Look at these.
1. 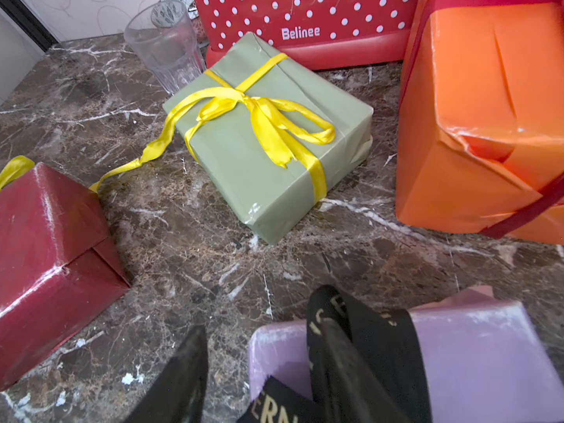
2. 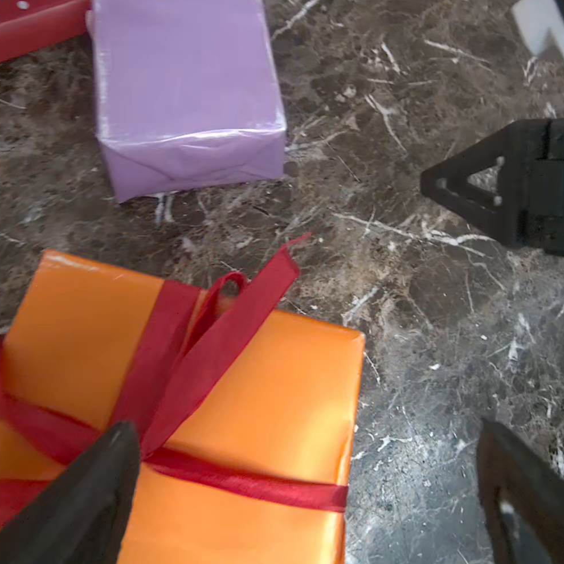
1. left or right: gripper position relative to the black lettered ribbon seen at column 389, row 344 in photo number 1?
left
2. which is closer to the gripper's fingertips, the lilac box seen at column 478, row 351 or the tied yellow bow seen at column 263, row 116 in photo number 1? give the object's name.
the lilac box
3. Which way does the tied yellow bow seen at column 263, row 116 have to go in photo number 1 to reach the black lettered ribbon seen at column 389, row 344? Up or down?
down
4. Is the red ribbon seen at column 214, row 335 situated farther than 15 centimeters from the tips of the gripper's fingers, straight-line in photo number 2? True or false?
false
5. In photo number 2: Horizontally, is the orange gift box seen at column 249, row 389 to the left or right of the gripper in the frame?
left
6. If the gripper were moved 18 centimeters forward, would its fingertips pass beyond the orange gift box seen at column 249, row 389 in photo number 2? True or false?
true
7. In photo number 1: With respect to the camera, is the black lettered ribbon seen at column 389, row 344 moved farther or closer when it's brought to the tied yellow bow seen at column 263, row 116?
farther
